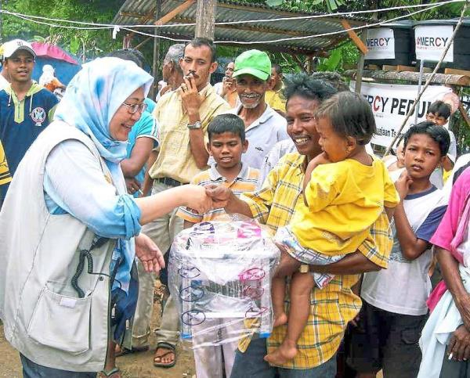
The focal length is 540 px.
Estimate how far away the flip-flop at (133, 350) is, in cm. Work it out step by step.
Opposite edges: (115, 353), (148, 347)
True span: about 25.9 cm
Span in pixels = sqrt((148 - 115)^2 + (353 - 347)^2) = 34 px
Distance from the camera = focal length * true span / span in pixels = 540 * 25.9 / 34 = 411.4 cm
